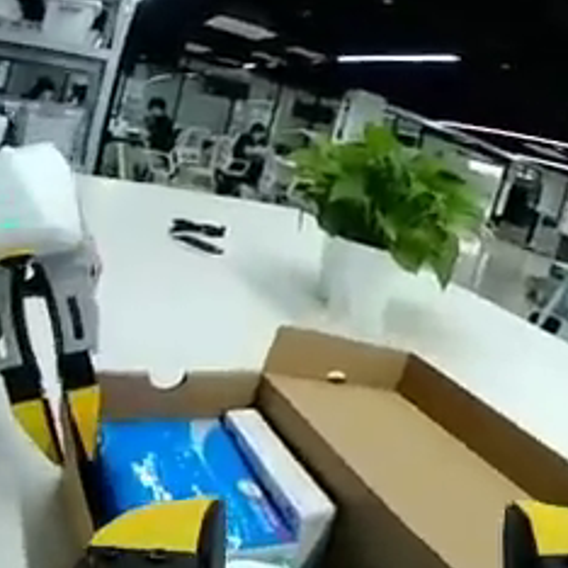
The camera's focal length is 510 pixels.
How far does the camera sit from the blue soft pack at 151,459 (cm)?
29cm
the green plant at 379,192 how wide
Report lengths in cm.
19cm
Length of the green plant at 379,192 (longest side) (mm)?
320mm
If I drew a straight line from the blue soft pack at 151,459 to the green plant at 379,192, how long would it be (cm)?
63cm
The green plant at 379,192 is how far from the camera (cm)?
83cm
